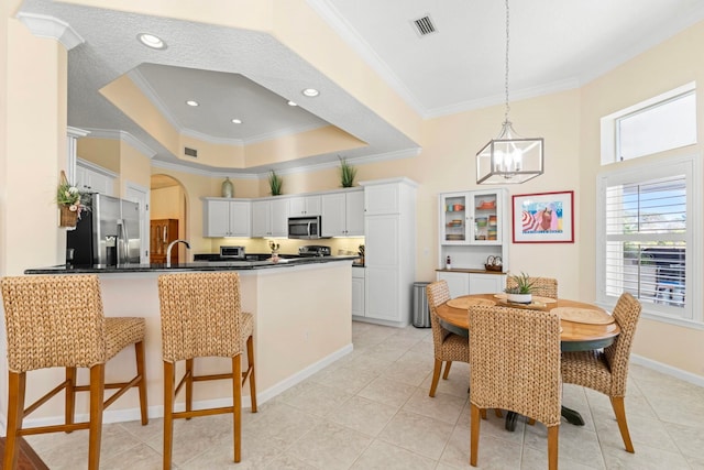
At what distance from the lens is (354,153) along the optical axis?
5410 millimetres

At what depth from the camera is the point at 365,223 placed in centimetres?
507

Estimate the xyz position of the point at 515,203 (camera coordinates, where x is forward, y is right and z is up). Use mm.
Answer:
(4422, 2318, 453)

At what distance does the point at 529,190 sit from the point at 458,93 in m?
1.71

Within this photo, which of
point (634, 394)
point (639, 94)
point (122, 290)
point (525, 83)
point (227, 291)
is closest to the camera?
point (227, 291)

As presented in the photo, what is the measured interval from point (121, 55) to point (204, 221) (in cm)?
425

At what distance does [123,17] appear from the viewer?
2.12 m

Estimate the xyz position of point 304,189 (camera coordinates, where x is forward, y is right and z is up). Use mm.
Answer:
(6340, -974, 918)

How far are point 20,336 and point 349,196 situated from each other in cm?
438

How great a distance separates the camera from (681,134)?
123 inches

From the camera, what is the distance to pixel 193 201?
248 inches

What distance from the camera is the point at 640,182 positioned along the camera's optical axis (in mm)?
3340

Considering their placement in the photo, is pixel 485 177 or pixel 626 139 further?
pixel 626 139

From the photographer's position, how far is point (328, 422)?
7.43 feet

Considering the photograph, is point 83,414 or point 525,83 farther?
point 525,83

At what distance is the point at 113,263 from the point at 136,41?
2.15m

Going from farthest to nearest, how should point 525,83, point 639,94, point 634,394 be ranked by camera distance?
point 525,83
point 639,94
point 634,394

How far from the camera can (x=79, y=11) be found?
6.80 ft

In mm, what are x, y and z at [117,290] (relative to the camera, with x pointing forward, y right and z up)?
(2240, -1689, -395)

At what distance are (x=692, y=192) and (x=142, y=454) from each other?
489cm

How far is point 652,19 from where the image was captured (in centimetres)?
301

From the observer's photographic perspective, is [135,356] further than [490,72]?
No

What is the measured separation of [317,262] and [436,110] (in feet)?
11.2
